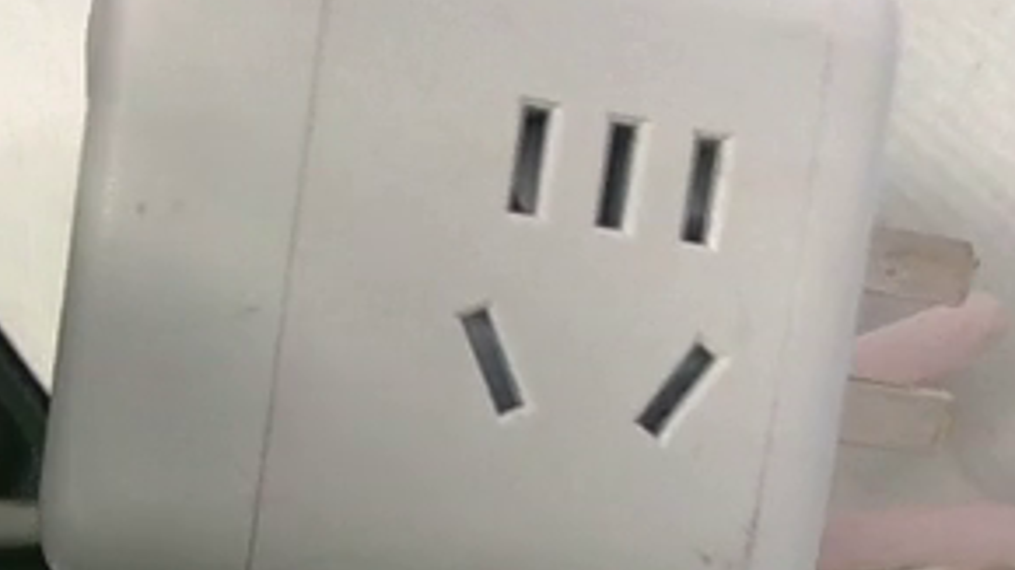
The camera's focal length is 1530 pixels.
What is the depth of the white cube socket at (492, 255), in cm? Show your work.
Physical size ~ 5.5 cm
Edge pixels: (77, 196), (857, 307)
Size in the image = sqrt((857 - 77)**2 + (307 - 196)**2) = 788 px
Depth = focal length * physical size / size in the image = 1530 * 5.5 / 788 = 10.7 cm
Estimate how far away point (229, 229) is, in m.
0.103
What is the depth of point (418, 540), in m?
0.107
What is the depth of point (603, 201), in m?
0.105
